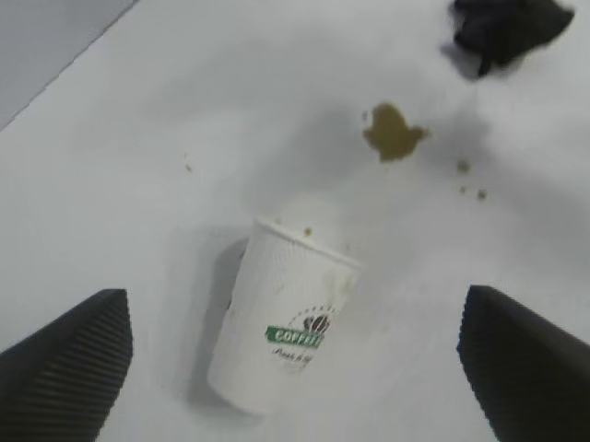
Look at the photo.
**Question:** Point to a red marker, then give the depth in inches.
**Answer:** Not in the image

**Question:** which is deeper the spot at (x=350, y=404) or the cup
**Answer:** spot at (x=350, y=404)

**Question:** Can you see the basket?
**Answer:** No

